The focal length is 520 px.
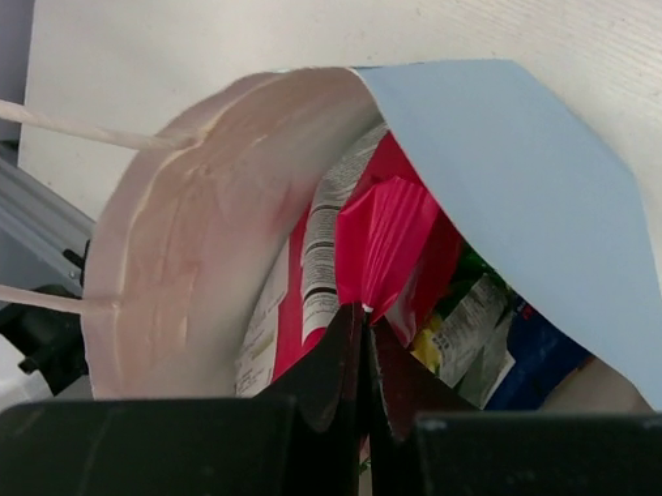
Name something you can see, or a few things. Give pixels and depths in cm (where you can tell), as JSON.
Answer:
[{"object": "red-pink pouch", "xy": [389, 226], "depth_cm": 13.9}, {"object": "yellow-green packet", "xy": [468, 312]}, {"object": "dark blue packet", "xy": [533, 362]}]

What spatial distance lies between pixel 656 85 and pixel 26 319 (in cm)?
51.6

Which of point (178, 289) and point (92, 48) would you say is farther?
point (92, 48)

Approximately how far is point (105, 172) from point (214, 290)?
41.9 cm

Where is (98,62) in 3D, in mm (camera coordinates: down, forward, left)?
(-190, 536, 237)

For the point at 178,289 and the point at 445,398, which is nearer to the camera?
the point at 445,398

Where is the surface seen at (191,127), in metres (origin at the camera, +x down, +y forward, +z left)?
(-0.039, 0.167, 0.045)

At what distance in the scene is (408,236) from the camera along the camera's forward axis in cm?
14.1

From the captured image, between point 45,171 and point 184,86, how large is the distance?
248 mm

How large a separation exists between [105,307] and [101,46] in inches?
17.20

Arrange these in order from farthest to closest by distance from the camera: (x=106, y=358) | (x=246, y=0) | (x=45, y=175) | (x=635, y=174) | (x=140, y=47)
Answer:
(x=45, y=175) > (x=140, y=47) > (x=246, y=0) > (x=635, y=174) > (x=106, y=358)

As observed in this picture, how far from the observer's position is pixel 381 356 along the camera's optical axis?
0.099 meters

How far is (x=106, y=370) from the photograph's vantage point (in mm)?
194

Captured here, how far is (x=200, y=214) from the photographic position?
7.54 inches

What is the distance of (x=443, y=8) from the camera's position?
0.358 metres

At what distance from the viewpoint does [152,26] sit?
1.609ft

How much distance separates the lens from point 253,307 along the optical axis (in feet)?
0.771

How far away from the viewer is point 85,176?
590mm
